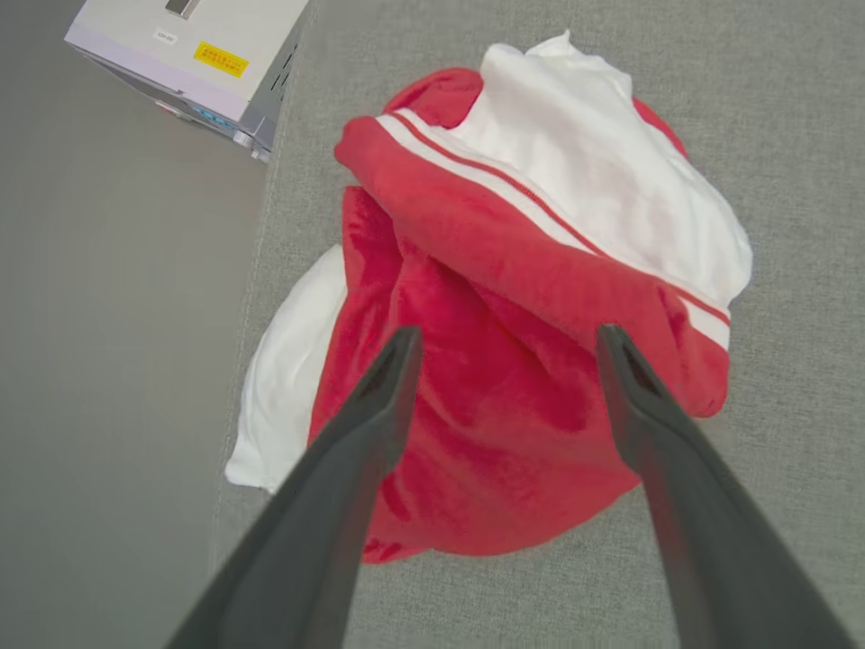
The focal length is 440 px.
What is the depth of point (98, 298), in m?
0.644
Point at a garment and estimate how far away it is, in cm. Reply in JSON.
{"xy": [493, 397], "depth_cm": 13.1}
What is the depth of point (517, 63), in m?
0.167
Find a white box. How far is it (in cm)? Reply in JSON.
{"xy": [185, 45], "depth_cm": 45.0}
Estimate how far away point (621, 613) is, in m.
0.187
